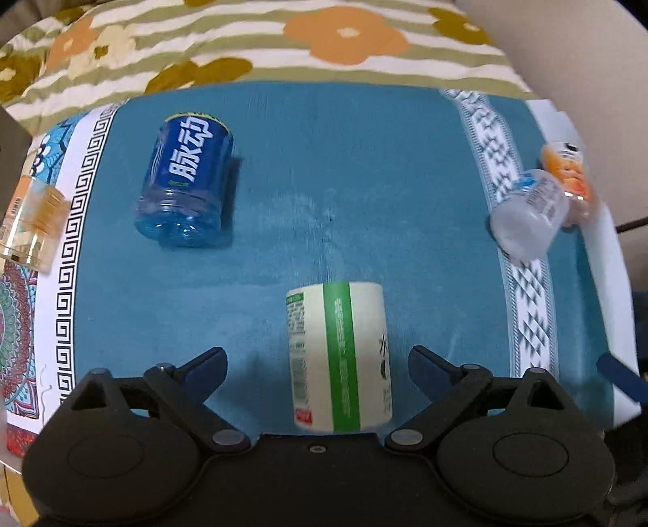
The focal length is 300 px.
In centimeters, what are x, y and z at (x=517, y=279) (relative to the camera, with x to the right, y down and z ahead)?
(18.9, -0.2, 24.0)

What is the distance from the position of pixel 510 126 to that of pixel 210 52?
0.610 meters

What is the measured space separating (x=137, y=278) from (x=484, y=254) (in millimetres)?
299

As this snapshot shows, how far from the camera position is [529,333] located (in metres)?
0.231

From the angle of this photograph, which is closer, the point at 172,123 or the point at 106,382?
the point at 106,382

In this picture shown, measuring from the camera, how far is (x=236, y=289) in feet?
0.724

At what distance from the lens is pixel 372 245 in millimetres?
235

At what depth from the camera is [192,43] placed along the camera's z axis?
503 mm

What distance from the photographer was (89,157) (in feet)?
0.765

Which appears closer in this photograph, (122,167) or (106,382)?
(106,382)

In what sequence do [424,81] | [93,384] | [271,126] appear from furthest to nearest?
1. [424,81]
2. [271,126]
3. [93,384]

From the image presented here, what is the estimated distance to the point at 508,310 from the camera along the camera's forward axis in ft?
0.767

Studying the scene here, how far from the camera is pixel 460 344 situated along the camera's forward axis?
22.5cm

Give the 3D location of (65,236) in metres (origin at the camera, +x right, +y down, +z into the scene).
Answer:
(-0.246, -0.044, 0.216)

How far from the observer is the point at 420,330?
0.738ft

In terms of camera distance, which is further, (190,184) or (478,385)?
(190,184)

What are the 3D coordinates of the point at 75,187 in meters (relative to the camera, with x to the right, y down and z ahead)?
(-0.251, -0.098, 0.226)

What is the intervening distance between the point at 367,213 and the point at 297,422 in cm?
16.6

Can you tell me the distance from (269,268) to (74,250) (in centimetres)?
19.3

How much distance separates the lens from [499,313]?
0.763 feet

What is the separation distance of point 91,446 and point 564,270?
1.247 feet

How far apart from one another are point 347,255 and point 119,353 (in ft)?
0.664

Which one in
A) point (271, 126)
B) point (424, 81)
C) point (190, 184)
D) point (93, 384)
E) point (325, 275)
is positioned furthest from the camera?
point (424, 81)
